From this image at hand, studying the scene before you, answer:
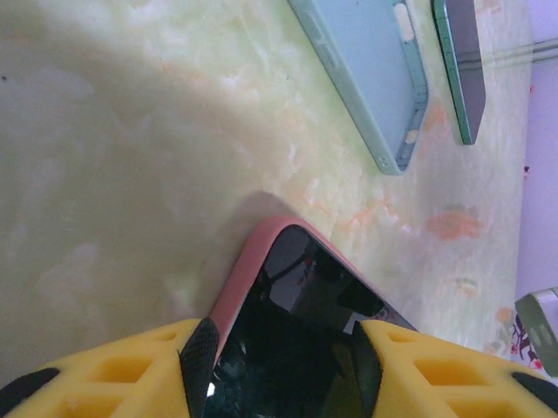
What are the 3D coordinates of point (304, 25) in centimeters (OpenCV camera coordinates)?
(1.0, -7.1, 13.2)

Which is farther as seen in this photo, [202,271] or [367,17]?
[367,17]

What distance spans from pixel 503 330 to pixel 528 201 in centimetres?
27.5

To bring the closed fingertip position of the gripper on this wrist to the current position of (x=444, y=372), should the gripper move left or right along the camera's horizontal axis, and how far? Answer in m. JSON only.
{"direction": "right", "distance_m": 0.033}

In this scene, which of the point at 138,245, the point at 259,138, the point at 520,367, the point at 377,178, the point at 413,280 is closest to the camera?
the point at 520,367

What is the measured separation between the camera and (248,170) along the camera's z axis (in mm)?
116

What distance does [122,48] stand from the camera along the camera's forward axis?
0.083 meters

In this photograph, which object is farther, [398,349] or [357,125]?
[357,125]

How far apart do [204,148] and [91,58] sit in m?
0.036

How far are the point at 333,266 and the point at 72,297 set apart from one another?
93mm

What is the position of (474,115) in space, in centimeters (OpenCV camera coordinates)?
(18.2, -8.7, 31.7)

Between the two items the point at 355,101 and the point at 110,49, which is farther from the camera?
the point at 355,101

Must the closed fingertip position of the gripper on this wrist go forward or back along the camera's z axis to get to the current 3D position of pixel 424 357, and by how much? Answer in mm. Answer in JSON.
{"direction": "back", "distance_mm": 26}

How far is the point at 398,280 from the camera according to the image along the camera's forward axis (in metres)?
0.216

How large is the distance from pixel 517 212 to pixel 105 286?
0.717m

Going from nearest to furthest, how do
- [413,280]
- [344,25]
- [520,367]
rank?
[520,367] < [344,25] < [413,280]

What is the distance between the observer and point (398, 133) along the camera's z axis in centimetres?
20.1

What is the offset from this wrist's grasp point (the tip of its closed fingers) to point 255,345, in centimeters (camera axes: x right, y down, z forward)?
(-0.9, 1.4, 1.5)

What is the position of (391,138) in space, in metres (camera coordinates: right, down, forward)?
(0.064, -0.040, 0.195)

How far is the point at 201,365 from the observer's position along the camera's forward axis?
0.296ft

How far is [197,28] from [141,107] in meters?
0.031

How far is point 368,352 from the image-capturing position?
8.6cm

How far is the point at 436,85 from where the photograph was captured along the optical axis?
0.255m

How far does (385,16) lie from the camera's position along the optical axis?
181 mm

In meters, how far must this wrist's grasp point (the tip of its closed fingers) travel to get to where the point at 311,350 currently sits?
0.043

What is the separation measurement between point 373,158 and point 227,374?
13.0cm

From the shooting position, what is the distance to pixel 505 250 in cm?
53.6
